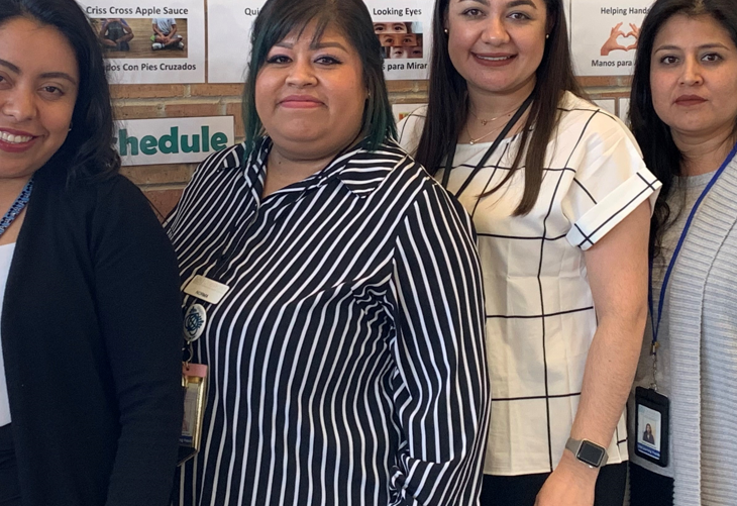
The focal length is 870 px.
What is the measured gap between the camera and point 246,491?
57.8 inches

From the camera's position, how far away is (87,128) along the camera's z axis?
149 cm

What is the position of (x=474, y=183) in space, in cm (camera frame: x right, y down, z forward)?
(21, -14, 174)

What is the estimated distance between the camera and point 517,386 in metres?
1.67

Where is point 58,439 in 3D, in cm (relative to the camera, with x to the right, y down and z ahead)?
(-48, 29, 134)

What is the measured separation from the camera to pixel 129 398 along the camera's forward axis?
139 cm

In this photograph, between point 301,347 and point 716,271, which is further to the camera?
point 716,271

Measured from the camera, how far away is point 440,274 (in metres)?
1.44

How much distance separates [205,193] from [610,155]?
784 millimetres

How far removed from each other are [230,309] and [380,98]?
0.47m

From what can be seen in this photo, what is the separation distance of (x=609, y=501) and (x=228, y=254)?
870 millimetres

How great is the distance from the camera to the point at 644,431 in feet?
6.08

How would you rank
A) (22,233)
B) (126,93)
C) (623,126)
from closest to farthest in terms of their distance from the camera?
(22,233), (623,126), (126,93)

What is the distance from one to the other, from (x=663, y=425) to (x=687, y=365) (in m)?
0.14

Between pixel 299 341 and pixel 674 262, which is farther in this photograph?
pixel 674 262

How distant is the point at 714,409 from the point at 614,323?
323 mm

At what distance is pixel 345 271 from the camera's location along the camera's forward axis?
144cm

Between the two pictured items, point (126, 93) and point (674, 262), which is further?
point (126, 93)

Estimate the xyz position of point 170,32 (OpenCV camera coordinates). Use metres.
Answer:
(-0.51, -0.56, 2.19)

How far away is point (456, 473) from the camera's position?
4.79 ft

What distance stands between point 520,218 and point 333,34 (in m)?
0.49

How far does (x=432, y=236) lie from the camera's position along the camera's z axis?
145cm

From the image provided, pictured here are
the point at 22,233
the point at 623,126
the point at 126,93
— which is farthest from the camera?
the point at 126,93
